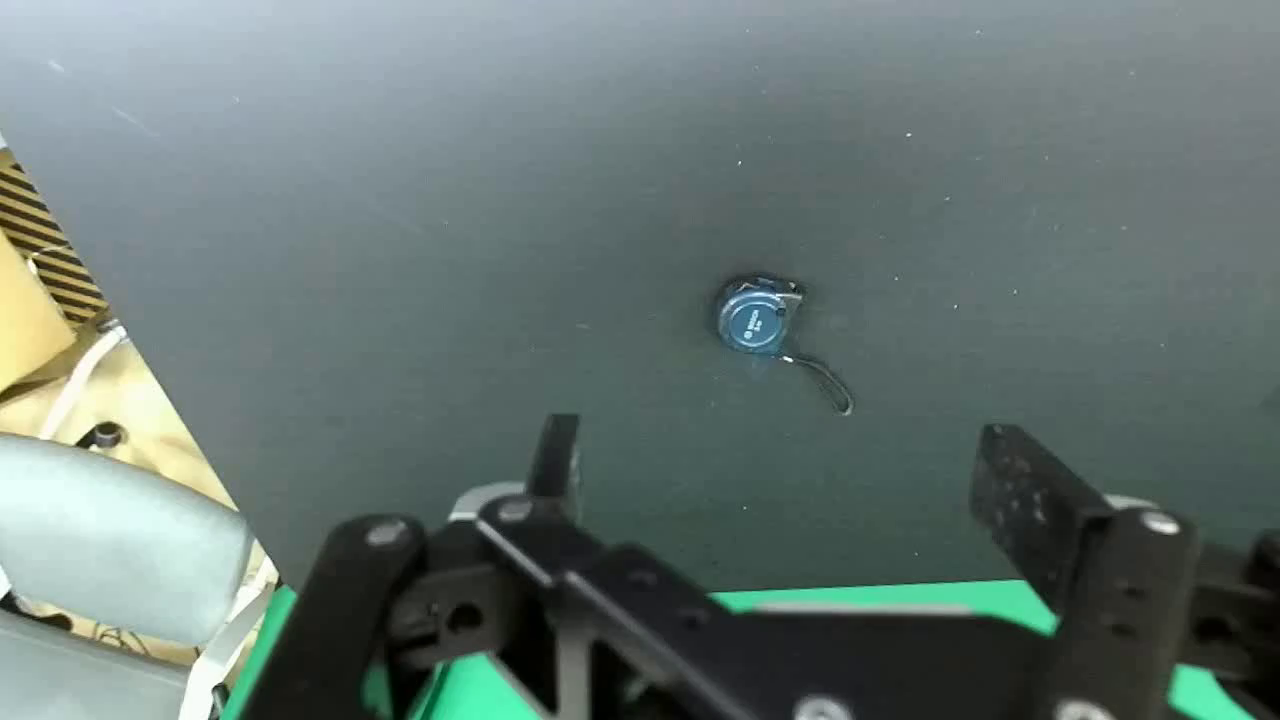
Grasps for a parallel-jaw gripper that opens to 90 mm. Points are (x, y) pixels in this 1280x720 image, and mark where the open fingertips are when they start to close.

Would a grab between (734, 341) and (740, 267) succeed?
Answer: Yes

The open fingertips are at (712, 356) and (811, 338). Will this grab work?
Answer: No

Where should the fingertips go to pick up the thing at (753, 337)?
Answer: [[705, 312], [809, 300]]

